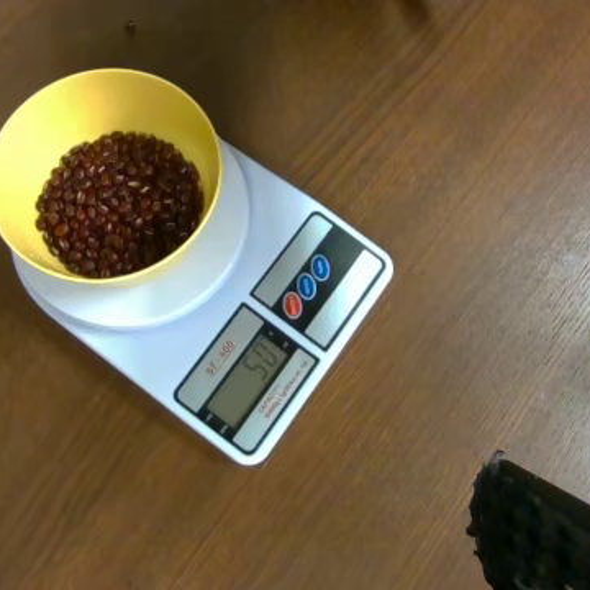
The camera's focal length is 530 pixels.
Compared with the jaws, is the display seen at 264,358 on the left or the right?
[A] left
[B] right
[B]
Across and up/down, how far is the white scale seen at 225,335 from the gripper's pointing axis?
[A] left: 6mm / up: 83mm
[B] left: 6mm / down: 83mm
[B]
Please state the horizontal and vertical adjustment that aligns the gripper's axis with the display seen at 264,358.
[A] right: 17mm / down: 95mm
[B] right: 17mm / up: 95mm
[A]
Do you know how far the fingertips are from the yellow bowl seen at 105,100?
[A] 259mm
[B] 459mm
[A]
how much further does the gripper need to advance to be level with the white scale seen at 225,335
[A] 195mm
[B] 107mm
[A]
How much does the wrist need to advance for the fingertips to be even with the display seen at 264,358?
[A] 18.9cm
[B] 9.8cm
[A]
